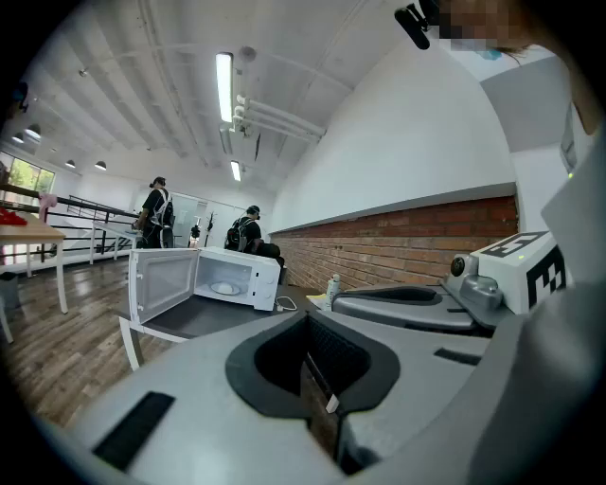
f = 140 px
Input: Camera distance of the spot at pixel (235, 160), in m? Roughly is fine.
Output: 3.04
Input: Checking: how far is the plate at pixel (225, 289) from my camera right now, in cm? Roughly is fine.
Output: 72
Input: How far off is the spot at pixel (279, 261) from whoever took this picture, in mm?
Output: 2023
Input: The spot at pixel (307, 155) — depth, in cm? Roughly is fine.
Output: 239
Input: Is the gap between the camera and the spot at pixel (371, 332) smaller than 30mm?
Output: No
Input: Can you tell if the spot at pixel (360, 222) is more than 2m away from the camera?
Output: No
